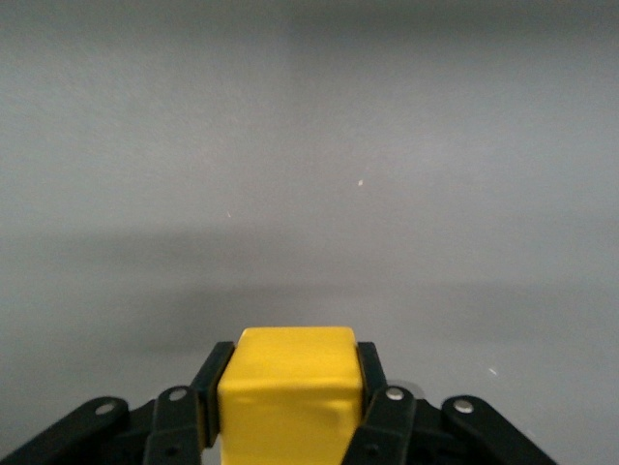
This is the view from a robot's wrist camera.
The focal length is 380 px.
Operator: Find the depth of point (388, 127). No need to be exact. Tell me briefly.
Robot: Along the camera's viewing axis, point (388, 127) is 33 centimeters out.
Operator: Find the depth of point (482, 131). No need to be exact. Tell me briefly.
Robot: Along the camera's viewing axis, point (482, 131) is 33 centimeters out.
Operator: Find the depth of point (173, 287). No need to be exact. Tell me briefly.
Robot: Along the camera's viewing axis, point (173, 287) is 36 centimeters out.
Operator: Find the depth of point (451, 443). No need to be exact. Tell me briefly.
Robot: Along the camera's viewing axis, point (451, 443) is 10 centimeters out.
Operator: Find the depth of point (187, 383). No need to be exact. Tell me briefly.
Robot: Along the camera's viewing axis, point (187, 383) is 38 centimeters out.
